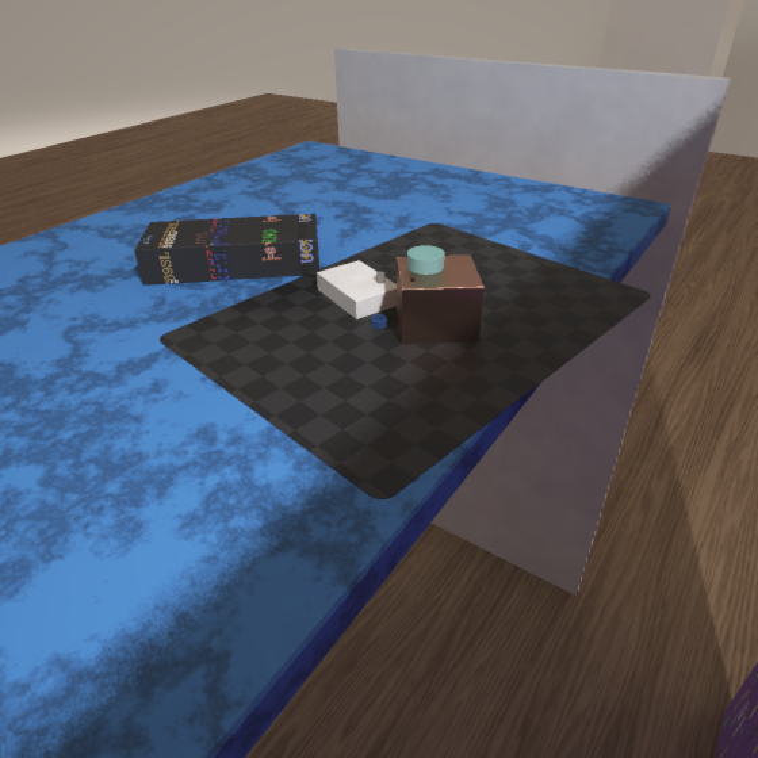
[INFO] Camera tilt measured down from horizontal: 36°
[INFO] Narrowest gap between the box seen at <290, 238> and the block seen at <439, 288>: 10cm
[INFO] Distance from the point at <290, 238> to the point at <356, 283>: 9cm
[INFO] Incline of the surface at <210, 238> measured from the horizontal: 1°
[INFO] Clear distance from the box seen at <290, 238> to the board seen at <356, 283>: 3cm
